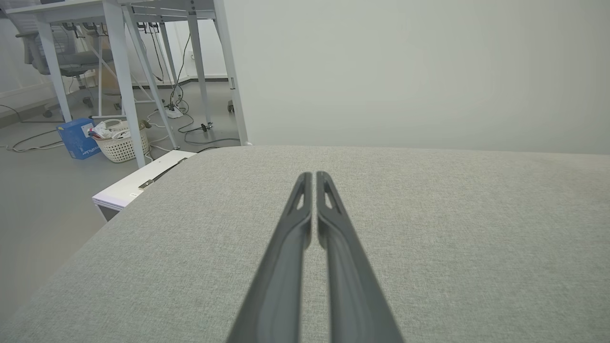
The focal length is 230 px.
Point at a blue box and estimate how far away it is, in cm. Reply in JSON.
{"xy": [81, 146], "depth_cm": 133.3}
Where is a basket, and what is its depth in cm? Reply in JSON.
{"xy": [115, 146], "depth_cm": 123.8}
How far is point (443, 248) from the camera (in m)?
0.24
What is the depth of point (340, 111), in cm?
68.3
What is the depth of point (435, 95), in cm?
60.7
